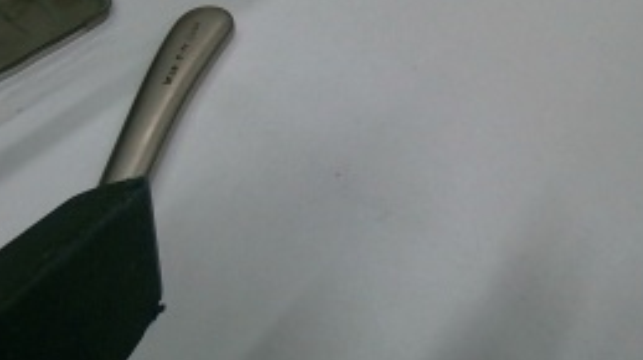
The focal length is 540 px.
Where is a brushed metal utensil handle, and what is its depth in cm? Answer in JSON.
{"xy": [167, 93], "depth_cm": 15.8}
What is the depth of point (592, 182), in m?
0.16
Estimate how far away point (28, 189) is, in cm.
14.2
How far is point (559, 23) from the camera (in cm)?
20.7
